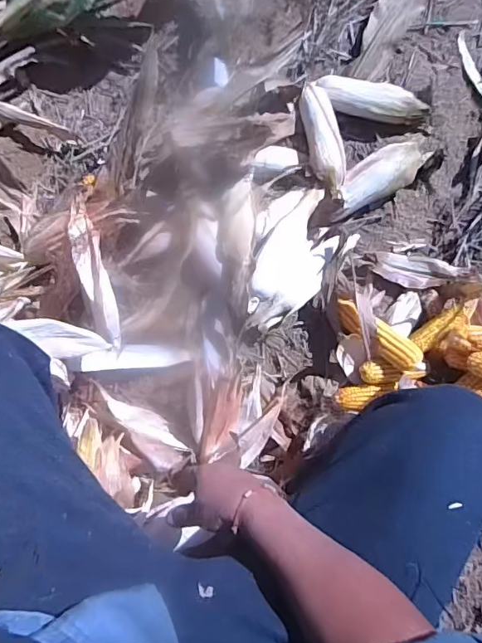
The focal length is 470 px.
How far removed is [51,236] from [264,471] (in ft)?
1.721

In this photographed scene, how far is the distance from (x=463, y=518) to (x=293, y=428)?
0.427 m

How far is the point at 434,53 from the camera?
93.9 centimetres

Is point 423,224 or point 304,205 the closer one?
point 304,205

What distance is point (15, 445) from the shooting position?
0.354 meters

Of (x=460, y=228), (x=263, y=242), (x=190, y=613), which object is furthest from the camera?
(x=460, y=228)

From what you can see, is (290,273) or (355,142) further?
(355,142)

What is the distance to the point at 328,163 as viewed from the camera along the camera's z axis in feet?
2.706

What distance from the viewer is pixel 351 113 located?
89.1cm

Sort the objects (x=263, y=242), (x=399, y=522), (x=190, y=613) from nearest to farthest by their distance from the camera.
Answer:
(x=190, y=613) → (x=399, y=522) → (x=263, y=242)

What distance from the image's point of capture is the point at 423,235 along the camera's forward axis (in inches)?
35.56

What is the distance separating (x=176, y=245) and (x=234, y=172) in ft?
0.517

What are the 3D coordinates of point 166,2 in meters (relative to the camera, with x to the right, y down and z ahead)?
(-0.135, -0.577, 0.855)

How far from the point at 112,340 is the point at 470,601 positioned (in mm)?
726

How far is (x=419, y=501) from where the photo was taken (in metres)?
0.406

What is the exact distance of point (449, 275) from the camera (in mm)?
846

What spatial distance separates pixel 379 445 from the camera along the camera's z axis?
449mm

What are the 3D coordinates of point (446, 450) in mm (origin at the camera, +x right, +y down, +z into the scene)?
(185, 116, 418)

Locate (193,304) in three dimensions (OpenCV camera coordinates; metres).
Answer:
(-0.082, -0.029, 0.812)

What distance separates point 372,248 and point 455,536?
0.588 meters

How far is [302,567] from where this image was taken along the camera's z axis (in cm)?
37.3

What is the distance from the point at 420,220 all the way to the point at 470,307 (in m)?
0.205
